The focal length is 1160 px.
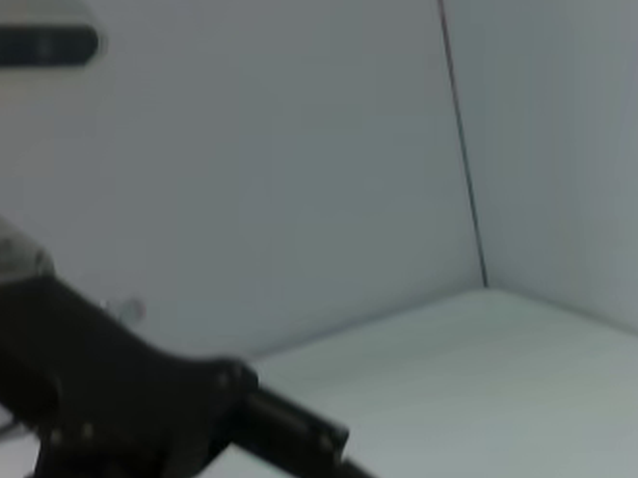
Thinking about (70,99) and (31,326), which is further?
(70,99)

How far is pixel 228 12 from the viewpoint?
79.8 cm

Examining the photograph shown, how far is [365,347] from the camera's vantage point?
82.2 cm

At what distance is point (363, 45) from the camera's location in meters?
0.835

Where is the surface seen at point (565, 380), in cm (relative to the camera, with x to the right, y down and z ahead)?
(14.8, 8.5, 69.4)

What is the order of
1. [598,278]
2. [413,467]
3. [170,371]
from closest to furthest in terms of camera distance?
[170,371] < [413,467] < [598,278]

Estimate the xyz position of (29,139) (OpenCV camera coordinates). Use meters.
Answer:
(-0.186, -0.064, 0.768)

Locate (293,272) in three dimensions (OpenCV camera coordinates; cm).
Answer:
(-1.8, 2.5, 85.0)

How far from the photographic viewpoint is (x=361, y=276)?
870 mm

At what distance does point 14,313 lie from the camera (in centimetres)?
39.5

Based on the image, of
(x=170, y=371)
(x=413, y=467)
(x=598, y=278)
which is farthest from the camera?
(x=598, y=278)

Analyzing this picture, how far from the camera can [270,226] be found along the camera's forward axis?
836 mm

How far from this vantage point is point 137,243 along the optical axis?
80.4cm

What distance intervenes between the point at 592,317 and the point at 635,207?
114mm

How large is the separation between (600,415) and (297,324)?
11.19 inches

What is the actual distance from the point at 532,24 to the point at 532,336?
0.677ft

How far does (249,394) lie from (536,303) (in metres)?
0.481

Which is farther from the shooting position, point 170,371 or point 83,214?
point 83,214

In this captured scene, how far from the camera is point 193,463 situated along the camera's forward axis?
382 millimetres

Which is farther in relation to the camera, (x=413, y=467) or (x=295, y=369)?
(x=295, y=369)

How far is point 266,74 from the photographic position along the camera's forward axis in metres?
0.814

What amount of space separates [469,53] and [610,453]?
0.341 metres

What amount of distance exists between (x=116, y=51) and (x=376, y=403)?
0.286 metres
